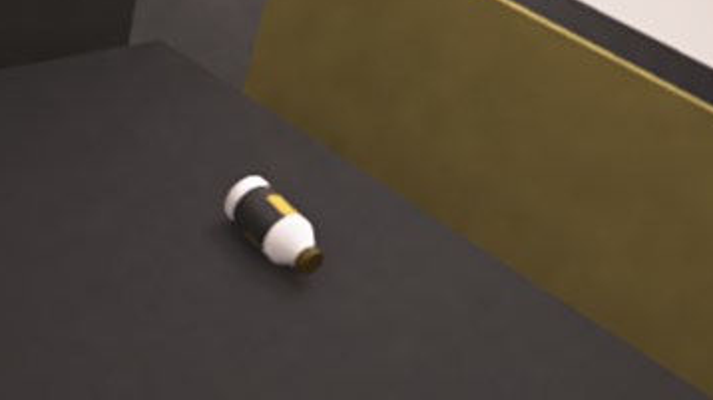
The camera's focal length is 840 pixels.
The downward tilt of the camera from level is 30°.
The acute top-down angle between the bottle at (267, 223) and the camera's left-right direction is 48°.
